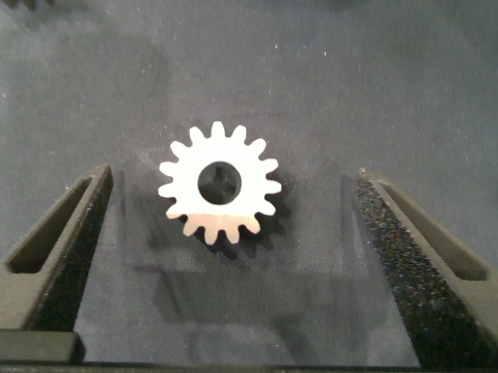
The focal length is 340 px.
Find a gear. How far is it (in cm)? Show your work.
Location: (220, 149)
Endpoints: (216, 121), (221, 229)
Apparent span = √((221 - 216)² + (229 - 121)²) = 108 px
True span ≈ 3.7 cm
Distance = focal length · true span / apparent span = 340 · 3.7 / 108 = 11.6 cm
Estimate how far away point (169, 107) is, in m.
0.14
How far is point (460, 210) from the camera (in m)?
0.14
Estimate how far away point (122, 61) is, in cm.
14.0
